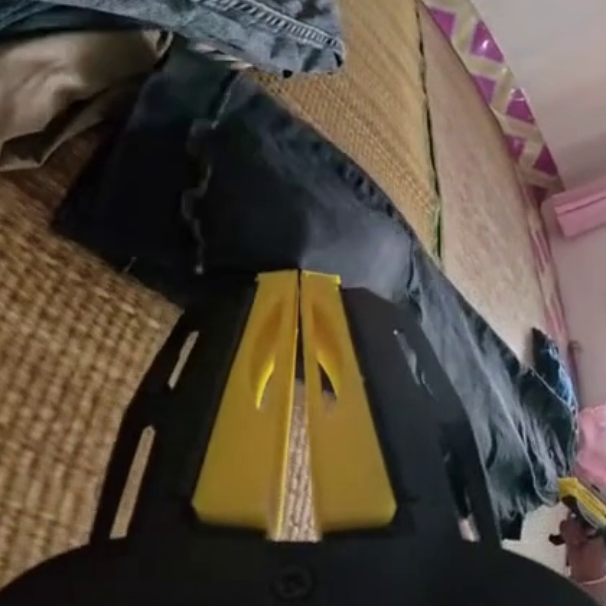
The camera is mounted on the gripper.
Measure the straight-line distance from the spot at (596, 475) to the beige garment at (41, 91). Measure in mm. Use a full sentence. The direct distance between the spot at (596, 475) and the beige garment at (41, 91) works out to 1957 mm.
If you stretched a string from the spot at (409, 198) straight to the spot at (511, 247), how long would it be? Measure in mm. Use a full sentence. The distance from the spot at (409, 198) to the spot at (511, 247) is 830 mm.
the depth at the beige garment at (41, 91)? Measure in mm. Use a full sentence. The camera depth at the beige garment at (41, 91) is 172 mm.
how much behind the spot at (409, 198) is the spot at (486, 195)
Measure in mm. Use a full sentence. The spot at (486, 195) sits deeper in the scene than the spot at (409, 198), by 566 mm.
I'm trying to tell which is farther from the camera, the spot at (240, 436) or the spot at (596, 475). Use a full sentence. Comparing the spot at (596, 475) and the spot at (240, 436), the more distant object is the spot at (596, 475).
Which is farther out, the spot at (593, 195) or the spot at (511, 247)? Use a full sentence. In this photo, of the spot at (593, 195) and the spot at (511, 247), the more distant one is the spot at (593, 195).
